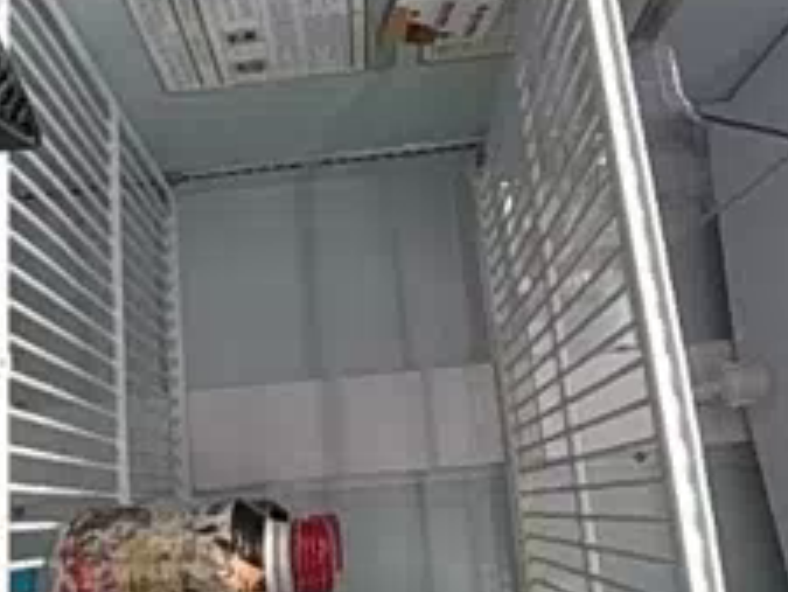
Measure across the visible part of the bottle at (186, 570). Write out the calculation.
Actual span ≈ 13.4 cm
Opposite edges: (53, 578), (339, 562)
Span in the image = √((339 - 53)² + (578 - 562)²) = 286 px
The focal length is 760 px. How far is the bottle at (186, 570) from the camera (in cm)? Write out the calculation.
Depth = focal length × actual span / span in the image = 760 × 13.4 / 286 = 35.6 cm
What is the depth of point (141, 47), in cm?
49.0
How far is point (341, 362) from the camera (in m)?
0.68
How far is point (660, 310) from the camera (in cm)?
30.7
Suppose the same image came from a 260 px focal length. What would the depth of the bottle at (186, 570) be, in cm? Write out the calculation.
Depth = focal length × actual span / span in the image = 260 × 13.4 / 286 = 12.2 cm
